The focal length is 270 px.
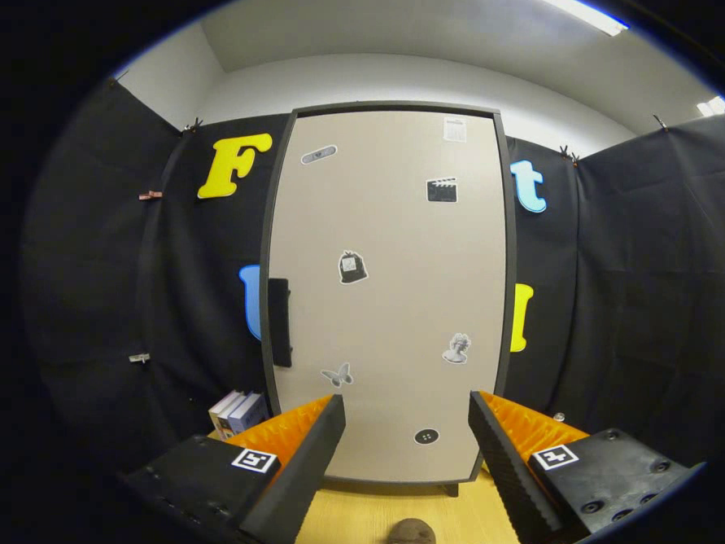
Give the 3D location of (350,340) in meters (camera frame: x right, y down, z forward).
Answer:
(-0.021, 0.119, 0.394)

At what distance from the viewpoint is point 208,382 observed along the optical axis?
87.5 centimetres

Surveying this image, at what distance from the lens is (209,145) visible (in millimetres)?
927

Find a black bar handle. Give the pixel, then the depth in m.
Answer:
(279, 322), 0.409 m

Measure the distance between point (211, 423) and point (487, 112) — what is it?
1.50m

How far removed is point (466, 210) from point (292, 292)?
0.31 metres

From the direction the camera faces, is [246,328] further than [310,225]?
Yes

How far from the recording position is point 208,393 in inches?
34.07

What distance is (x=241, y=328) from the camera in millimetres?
898

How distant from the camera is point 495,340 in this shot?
1.180ft

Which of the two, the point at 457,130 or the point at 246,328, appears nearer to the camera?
the point at 457,130

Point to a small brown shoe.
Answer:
(412, 541)

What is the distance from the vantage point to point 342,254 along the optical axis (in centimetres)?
40.1

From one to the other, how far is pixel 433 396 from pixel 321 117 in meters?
0.60

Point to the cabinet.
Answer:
(390, 293)

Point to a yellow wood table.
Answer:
(361, 518)

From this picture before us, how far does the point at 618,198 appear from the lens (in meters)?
0.68

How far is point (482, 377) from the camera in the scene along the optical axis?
0.36 metres

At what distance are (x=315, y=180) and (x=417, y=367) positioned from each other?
378mm

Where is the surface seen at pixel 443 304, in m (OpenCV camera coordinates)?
(0.118, 0.055, 0.375)
